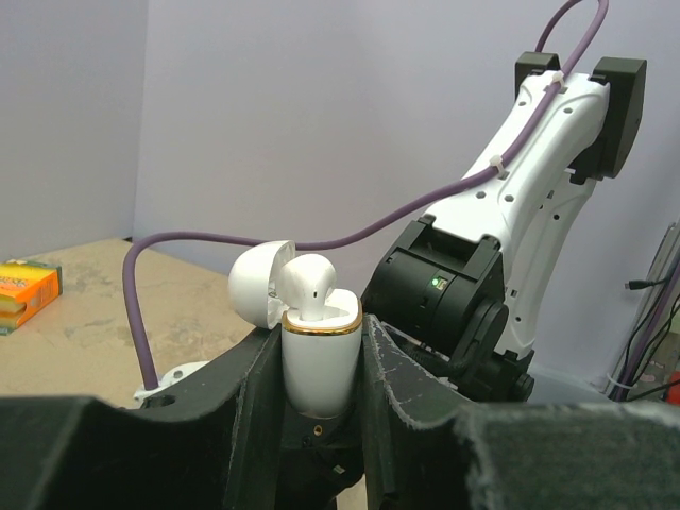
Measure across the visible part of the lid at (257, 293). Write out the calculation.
Actual size ≈ 2.3 cm
Opposite edges: (253, 324), (265, 243)
Apparent size = √((265 - 253)² + (324 - 243)²) = 82 px
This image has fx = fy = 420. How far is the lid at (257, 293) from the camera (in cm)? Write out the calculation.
Depth = focal length · actual size / apparent size = 420 · 2.3 / 82 = 11.8 cm
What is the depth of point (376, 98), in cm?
72.7
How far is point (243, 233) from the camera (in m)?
0.87
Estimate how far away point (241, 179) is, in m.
0.84
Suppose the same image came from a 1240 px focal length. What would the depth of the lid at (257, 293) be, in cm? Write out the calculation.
Depth = focal length · actual size / apparent size = 1240 · 2.3 / 82 = 34.8 cm
